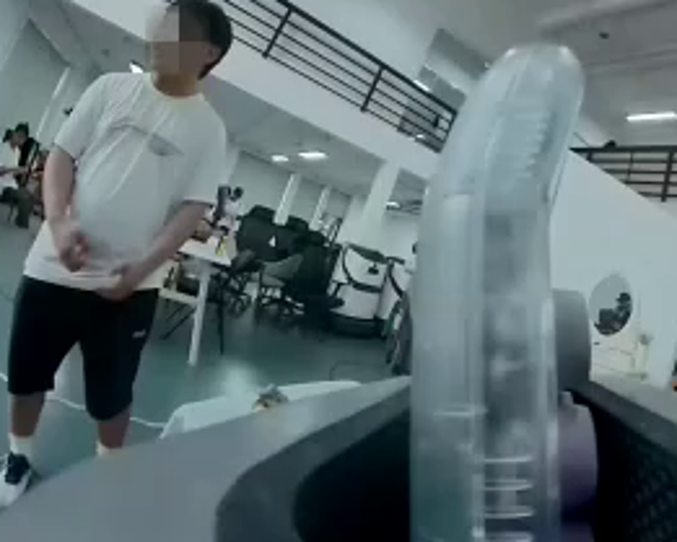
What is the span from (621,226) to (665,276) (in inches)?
25.10

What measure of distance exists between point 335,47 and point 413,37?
4.150 feet

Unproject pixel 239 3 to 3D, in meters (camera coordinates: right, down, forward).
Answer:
(-1.380, -3.021, 4.172)

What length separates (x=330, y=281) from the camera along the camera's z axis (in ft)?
15.554

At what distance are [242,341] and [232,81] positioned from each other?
278.1cm

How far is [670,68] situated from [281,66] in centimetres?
630.6

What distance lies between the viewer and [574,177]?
11.245 ft

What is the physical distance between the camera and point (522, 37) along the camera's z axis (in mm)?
5480

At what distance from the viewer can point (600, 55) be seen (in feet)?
16.823

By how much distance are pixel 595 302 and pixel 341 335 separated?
2.833 metres

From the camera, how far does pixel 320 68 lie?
186.73 inches

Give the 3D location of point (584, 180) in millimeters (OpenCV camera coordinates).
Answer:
(2439, -871, 3317)

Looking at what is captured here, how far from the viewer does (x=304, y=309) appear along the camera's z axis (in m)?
4.893

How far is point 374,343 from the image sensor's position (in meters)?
4.757

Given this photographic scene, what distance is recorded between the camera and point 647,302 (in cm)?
265.9

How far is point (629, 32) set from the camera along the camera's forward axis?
4257 millimetres

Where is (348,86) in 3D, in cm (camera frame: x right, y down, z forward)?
(2.5, -240.4, 492.5)

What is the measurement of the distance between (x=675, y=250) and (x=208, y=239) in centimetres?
373.5
